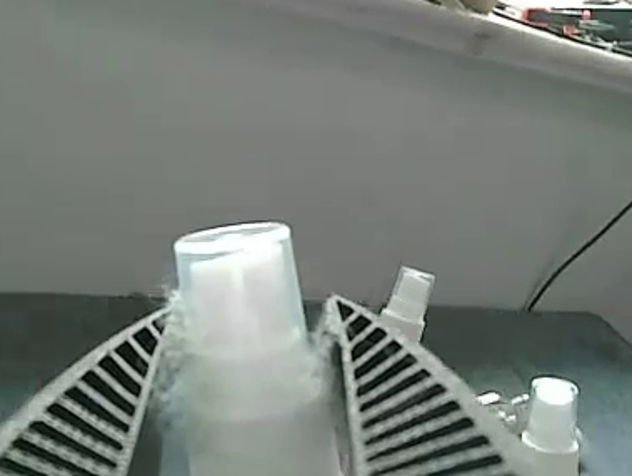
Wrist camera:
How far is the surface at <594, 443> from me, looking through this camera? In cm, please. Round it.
59 cm
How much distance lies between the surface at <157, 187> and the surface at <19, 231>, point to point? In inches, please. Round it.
4 in
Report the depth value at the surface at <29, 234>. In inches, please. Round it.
20 in
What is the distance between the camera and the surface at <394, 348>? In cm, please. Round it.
12 cm
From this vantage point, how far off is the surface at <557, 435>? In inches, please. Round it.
13 in
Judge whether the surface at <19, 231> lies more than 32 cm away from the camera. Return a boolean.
True
